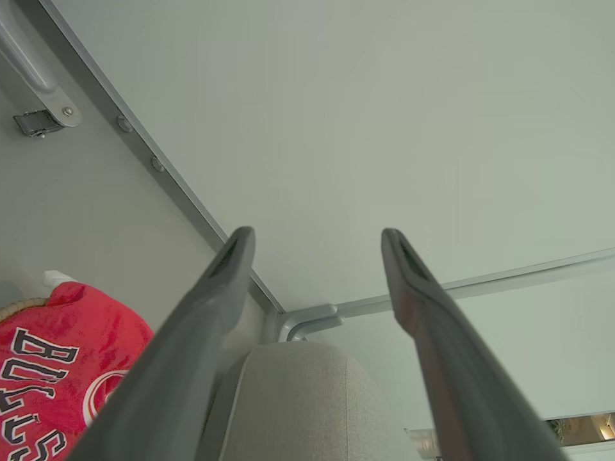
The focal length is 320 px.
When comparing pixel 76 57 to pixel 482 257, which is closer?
pixel 76 57

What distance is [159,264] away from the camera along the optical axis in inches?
26.03

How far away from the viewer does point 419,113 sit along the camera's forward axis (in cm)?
54.5

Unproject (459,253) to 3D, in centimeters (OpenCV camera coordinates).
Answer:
(37.5, 5.5, 76.3)

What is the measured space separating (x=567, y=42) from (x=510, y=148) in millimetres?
183

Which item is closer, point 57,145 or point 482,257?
point 57,145

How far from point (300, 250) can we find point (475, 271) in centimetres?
45.5

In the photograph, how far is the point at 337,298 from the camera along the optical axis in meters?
0.91

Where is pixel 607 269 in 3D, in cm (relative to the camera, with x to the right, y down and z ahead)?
(74.1, 9.8, 74.1)

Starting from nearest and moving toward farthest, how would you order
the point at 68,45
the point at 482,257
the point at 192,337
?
1. the point at 192,337
2. the point at 68,45
3. the point at 482,257

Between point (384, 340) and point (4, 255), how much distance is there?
3.185 feet

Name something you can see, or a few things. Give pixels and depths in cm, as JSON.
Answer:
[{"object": "jersey", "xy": [27, 378], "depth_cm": 30.3}]

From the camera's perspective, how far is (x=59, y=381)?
0.33 metres

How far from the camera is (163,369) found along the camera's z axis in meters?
0.06

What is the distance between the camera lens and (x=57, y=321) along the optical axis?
0.994 ft

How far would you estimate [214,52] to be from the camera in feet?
1.66

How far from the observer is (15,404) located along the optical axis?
0.29 m

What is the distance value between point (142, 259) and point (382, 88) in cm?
56.0
